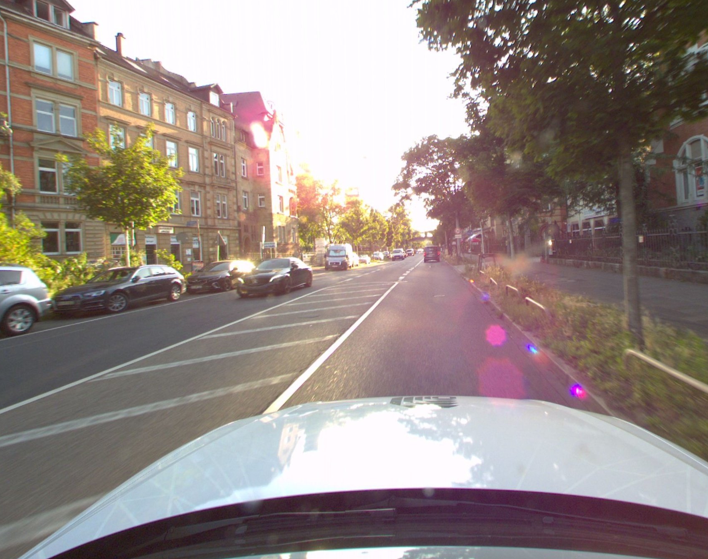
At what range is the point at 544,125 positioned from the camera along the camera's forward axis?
15.1ft

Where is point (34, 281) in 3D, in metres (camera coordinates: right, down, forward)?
(-7.75, -0.02, 11.46)

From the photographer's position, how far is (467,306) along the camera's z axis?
1025cm

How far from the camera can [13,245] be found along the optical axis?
57.6 feet

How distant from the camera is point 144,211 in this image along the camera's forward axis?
1808cm

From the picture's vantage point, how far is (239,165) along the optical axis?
1727 inches

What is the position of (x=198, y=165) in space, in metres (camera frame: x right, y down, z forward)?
(-13.72, -10.24, 38.53)

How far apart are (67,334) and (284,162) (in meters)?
43.0

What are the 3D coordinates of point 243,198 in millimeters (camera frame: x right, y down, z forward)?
(-11416, -8621, 44909)

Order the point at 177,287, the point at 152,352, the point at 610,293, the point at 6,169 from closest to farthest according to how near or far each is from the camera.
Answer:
the point at 152,352, the point at 610,293, the point at 177,287, the point at 6,169

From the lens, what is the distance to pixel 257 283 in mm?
15928

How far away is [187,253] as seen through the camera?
1468 inches

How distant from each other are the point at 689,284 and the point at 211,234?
37436 millimetres

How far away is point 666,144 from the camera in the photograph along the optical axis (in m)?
18.1

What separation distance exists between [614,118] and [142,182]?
1739 cm

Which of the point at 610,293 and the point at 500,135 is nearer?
the point at 500,135

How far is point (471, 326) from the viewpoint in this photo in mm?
7481

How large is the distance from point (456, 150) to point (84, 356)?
955 centimetres

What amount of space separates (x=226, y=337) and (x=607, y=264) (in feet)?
42.3

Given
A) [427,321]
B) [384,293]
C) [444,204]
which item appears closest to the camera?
[427,321]

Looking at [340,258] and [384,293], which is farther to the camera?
[340,258]

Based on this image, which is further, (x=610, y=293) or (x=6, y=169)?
(x=6, y=169)

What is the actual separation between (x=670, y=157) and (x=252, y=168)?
1601 inches
